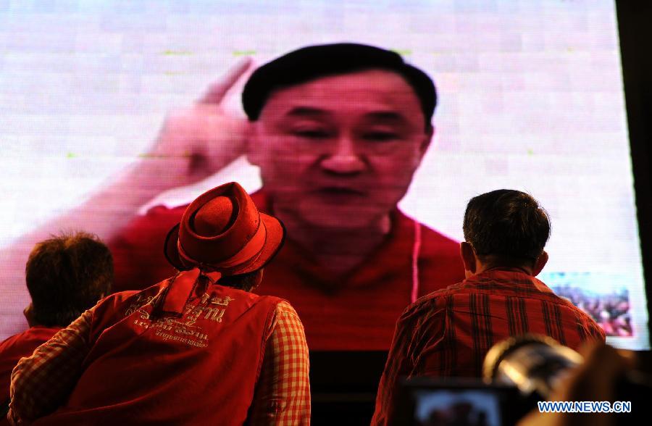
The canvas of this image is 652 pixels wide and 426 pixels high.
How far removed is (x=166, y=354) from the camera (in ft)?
3.16

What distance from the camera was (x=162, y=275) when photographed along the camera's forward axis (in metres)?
2.03

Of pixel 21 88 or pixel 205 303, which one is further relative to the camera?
pixel 21 88

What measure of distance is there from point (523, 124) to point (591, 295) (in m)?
0.66

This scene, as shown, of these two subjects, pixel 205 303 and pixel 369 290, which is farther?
pixel 369 290

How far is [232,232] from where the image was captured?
1.11 m

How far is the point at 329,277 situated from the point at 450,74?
89 cm

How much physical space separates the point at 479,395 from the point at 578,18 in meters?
2.26

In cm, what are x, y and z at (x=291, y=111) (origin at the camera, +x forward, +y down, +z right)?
(218, -38, -13)

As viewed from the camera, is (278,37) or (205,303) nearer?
(205,303)

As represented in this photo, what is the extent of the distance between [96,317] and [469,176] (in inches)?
57.1

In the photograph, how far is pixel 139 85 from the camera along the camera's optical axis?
217cm

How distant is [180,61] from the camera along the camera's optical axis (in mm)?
2201

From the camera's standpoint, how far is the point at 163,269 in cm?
204

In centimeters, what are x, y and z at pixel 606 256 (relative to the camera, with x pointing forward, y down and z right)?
(206, 15, 99)

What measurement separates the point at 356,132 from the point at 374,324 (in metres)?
0.69

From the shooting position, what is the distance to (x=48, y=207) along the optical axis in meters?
2.07

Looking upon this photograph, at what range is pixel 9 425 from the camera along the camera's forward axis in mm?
1253

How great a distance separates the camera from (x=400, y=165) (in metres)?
2.13

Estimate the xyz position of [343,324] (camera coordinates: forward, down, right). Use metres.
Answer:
(2.00, 0.38, 0.06)

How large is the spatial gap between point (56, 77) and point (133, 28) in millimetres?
339
